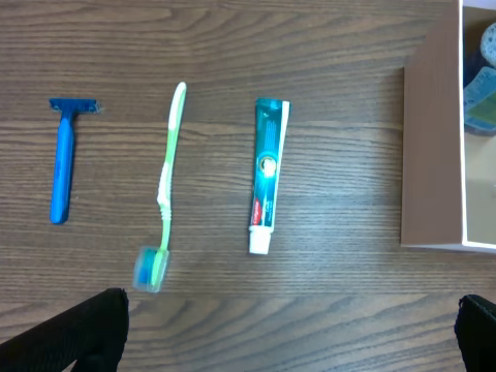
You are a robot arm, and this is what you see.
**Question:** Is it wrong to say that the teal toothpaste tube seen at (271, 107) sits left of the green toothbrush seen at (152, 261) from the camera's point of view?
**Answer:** yes

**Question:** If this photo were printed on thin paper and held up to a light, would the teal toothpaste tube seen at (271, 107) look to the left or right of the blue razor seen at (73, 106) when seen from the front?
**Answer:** right

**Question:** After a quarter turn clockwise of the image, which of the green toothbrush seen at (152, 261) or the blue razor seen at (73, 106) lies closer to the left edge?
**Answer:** the green toothbrush

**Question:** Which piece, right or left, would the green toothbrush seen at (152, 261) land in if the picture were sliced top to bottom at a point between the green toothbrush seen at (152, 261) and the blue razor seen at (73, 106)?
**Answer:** right

